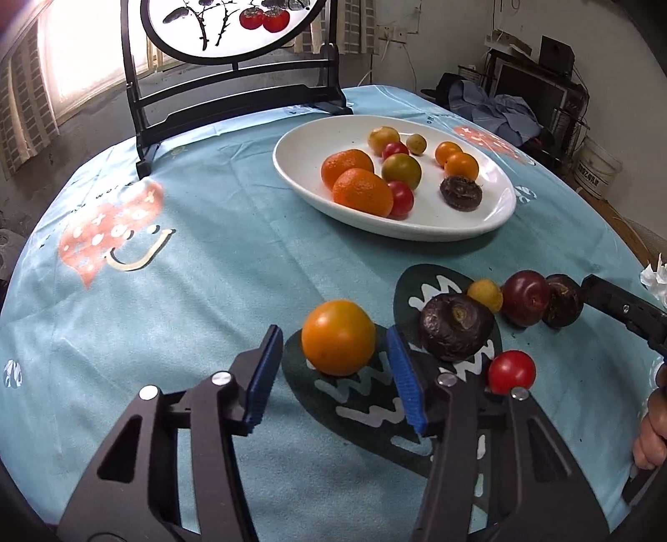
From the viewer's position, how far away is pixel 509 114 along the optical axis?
2.609ft

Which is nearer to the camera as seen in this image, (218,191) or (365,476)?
(365,476)

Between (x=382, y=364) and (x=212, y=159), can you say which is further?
(x=212, y=159)

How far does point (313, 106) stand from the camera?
1.550 ft

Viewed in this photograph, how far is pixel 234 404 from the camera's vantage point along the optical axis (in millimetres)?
66

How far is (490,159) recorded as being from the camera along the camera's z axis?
25.7 centimetres

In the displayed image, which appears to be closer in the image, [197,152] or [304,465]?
[304,465]

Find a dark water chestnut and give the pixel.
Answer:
(457,325)

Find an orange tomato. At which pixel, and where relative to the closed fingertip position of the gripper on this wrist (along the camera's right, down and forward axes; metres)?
(339, 337), offset (0.003, -0.001, -0.013)

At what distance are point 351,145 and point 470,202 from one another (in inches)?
6.79

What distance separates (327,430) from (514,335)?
0.140 meters

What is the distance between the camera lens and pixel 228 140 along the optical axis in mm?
324

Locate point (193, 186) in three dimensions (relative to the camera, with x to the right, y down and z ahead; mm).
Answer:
(-155, -87, 244)

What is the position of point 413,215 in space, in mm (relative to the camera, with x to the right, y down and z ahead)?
(70, -42, 213)

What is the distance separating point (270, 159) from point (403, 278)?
216 mm

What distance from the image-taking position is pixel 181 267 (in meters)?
0.174

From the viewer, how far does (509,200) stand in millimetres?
200

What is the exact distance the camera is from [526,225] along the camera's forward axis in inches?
8.87

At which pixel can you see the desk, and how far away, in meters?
[209, 259], 0.181 meters

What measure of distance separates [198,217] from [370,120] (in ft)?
0.875
